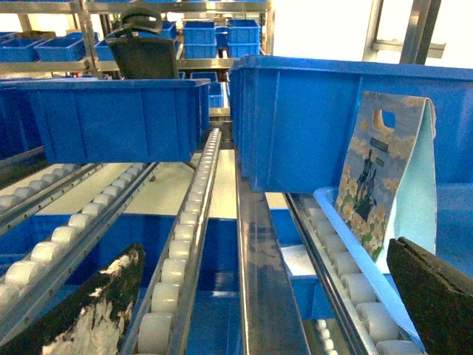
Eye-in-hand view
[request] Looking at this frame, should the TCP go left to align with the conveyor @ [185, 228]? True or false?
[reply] True
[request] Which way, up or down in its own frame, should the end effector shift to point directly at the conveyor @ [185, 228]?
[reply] Down
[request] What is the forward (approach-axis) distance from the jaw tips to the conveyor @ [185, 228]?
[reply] 21.9 centimeters
